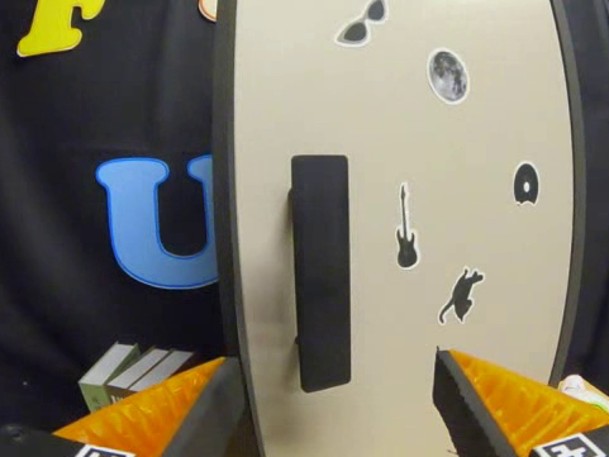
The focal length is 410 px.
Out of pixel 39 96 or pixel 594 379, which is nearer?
pixel 39 96

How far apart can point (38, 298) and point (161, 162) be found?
0.431 metres

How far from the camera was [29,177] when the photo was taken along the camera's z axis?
2.395 ft

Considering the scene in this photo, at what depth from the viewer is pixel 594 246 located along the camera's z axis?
3.150 feet

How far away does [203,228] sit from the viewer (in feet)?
2.556

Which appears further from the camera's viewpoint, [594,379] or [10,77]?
[594,379]

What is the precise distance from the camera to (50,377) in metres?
0.750

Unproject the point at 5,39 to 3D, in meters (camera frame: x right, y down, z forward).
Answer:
(-0.717, -0.474, 0.686)

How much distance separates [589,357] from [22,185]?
159.2 cm

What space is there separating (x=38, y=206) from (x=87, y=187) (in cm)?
12.9

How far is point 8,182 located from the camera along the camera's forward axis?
0.711m

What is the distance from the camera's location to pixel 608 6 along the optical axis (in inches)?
33.96

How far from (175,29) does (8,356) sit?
0.905 metres

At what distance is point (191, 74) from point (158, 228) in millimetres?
350

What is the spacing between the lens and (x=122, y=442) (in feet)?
0.325

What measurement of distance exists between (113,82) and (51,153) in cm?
21.1

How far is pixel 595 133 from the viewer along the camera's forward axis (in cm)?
92.0

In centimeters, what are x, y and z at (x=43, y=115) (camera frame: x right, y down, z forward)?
(-55.5, -25.3, 72.1)

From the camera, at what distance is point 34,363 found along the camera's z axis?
74.2 cm

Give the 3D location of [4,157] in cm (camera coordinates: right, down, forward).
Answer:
(-64.6, -15.1, 70.8)
